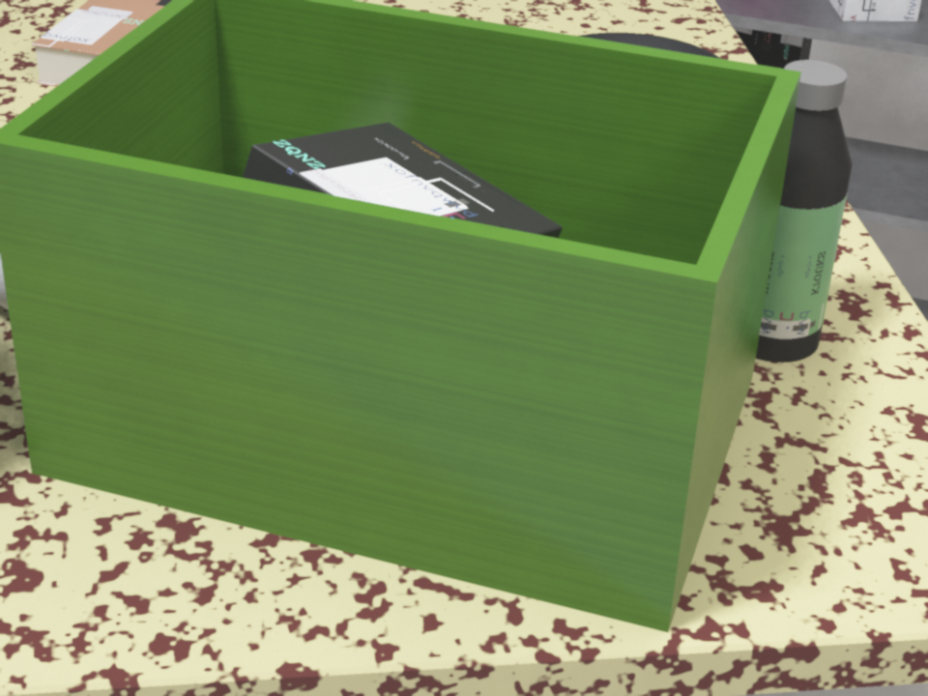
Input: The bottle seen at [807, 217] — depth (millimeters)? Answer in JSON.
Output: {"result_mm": 797}
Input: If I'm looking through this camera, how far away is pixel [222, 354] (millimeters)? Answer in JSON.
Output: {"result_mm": 671}
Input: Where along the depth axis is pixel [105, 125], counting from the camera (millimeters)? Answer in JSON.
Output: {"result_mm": 726}
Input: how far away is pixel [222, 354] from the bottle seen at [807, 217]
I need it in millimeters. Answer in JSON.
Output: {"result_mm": 305}
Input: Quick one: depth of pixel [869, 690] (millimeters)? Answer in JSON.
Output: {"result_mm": 1815}
